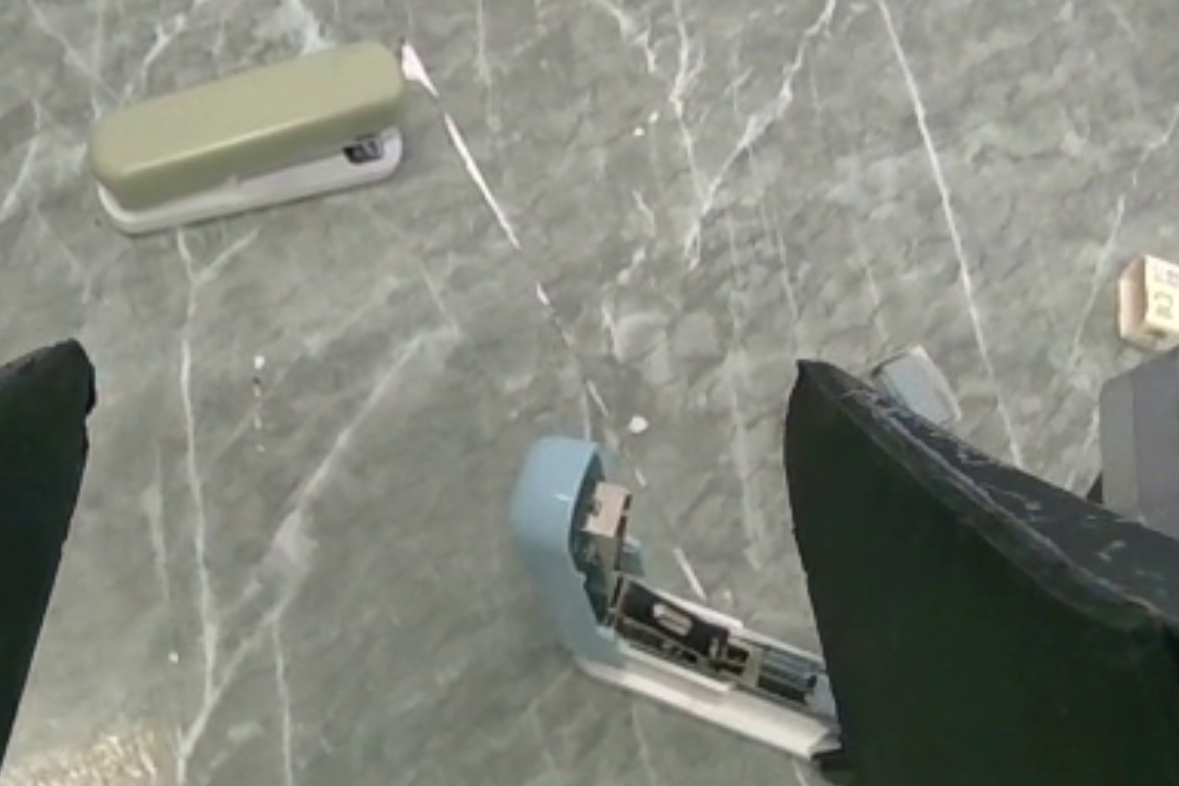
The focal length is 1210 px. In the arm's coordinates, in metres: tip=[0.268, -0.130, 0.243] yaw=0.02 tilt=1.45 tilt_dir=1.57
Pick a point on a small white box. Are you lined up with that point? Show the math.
Small white box: pixel (1171, 302)
Where the gripper would land if lowered vertically: (314, 730)
Gap right in the picture ≈ 0.306 m
Gap up in the picture ≈ 0.161 m
Picture right, in the arm's axes = (cos(yaw), sin(yaw)) = (cos(0.02), sin(0.02)) = (1.000, 0.020)
Picture up, in the arm's axes = (-sin(yaw), cos(yaw)) = (-0.020, 1.000)
Move = gap right · picture right + gap up · picture up = 0.306 · (1.000, 0.020) + 0.161 · (-0.020, 1.000) = (0.303, 0.167) m
New position = tip + move = (0.268, -0.130) + (0.303, 0.167) = (0.571, 0.037) m
Length of the move = √(0.303² + 0.167²) = 0.346 m
Lined up (within 0.02 m)? 0.346 ≥ 0.02, so no
